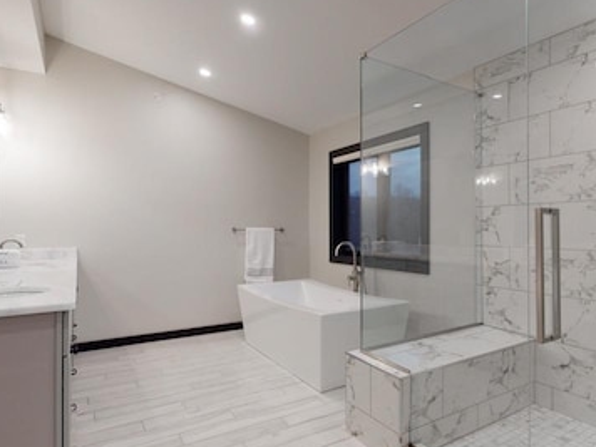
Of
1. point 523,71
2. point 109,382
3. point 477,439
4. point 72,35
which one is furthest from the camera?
point 72,35

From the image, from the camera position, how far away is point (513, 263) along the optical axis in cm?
250

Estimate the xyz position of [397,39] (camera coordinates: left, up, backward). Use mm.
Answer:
(-726, 1300, -2620)

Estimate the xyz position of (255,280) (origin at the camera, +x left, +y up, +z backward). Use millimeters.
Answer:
(432, -653, -4503)

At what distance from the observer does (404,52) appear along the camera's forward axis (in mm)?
2699

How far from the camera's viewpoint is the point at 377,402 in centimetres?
199

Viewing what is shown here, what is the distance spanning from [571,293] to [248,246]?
3276 millimetres

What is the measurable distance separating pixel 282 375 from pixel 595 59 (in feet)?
10.2

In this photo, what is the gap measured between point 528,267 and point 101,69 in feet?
13.9

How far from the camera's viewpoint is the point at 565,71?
2205 mm

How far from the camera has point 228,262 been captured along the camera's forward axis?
4564mm

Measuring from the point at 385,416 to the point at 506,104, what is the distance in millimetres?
2193

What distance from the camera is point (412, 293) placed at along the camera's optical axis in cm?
288

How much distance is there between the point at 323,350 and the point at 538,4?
2.60 m

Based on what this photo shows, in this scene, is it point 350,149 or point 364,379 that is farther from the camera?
point 350,149

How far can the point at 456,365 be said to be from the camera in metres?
2.00

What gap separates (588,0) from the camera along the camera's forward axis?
6.41 ft

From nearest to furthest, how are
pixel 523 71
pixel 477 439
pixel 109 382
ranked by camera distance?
pixel 477 439 < pixel 523 71 < pixel 109 382

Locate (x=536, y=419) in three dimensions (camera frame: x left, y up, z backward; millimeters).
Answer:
(-1480, -1209, -2147)

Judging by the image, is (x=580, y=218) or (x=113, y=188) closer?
(x=580, y=218)

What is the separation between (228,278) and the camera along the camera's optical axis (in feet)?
15.0

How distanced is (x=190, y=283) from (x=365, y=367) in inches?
109
